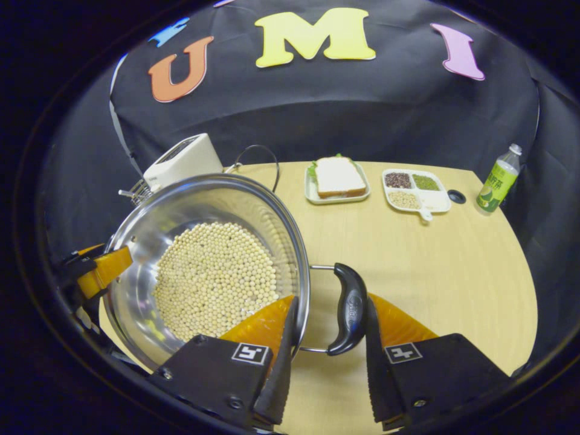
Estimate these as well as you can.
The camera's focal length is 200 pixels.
Question: If you measured from the camera, how much farther would the surface at (394, 255) be than the surface at (206, 289)? A rough figure will do.
Answer: 96 millimetres

Question: The surface at (388, 306) closer than 50 millimetres to the lens? Answer yes or no.
Answer: No

Question: Please determine whether the surface at (374, 357) is closer to the camera than the surface at (407, 162). Answer yes or no.
Answer: Yes

Question: nearer the camera? the surface at (442, 162) or the surface at (305, 214)
Answer: The surface at (305, 214)

Question: how far apart the surface at (407, 162) and the surface at (388, 306)
A rough figure will do.
Answer: 655 millimetres

